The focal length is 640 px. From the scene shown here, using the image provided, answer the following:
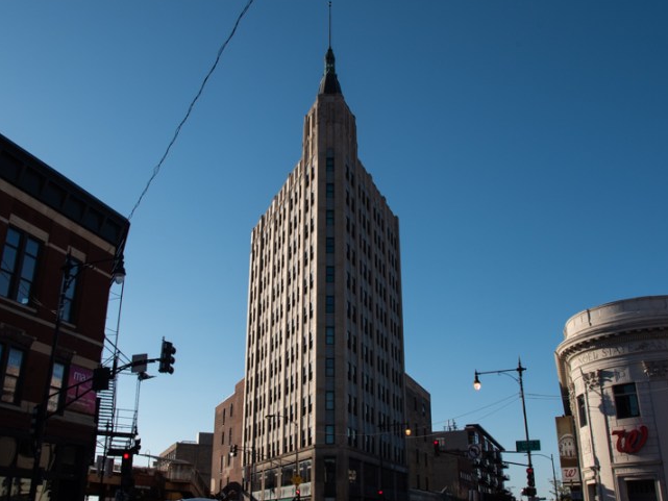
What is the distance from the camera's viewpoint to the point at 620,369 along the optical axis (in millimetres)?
39403

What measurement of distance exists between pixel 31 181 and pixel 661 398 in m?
35.5

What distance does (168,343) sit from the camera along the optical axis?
20.7m

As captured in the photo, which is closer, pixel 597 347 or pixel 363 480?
pixel 597 347

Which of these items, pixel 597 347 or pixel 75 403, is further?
pixel 597 347

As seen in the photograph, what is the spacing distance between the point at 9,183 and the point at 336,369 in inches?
1604

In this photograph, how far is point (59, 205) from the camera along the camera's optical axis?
28140 mm

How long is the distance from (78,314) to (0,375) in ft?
16.7

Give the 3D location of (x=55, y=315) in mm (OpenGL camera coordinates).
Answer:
(-11701, -2738, -26738)

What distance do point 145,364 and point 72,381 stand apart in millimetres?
7134

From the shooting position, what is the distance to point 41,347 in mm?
25789

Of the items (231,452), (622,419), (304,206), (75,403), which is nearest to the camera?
(75,403)

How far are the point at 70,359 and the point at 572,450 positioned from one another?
31780mm

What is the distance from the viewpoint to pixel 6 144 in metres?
25.4

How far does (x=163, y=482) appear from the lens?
62.3 metres

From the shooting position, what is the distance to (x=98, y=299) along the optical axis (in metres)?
29.8

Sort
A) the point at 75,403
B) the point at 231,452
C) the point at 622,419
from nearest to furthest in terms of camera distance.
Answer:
1. the point at 75,403
2. the point at 622,419
3. the point at 231,452

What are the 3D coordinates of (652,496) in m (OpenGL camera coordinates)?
(18.39, -14.20, -36.27)

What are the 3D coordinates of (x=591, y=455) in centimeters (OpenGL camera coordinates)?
(1636, -1307, -4012)

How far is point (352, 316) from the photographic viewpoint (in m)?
66.2

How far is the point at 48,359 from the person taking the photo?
2586 cm

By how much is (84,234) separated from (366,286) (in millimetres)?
44741

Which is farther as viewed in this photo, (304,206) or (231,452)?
(304,206)
